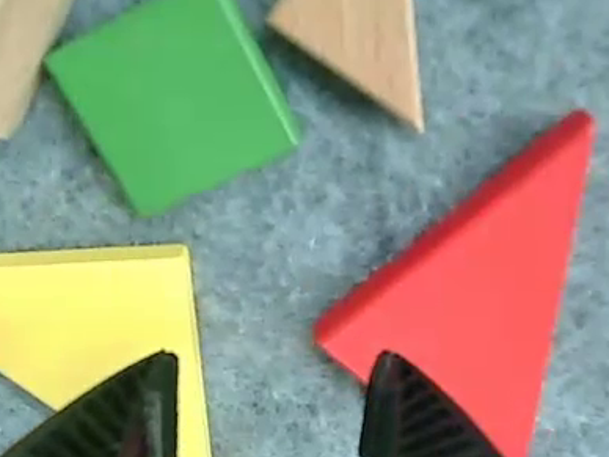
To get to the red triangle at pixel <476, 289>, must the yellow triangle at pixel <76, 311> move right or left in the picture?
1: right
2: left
1: right
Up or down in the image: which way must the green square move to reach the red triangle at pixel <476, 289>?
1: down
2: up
1: down
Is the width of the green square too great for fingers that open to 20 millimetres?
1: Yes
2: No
1: Yes
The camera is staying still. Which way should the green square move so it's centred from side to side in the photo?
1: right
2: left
1: right
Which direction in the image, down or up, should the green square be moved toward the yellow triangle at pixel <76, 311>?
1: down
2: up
1: down
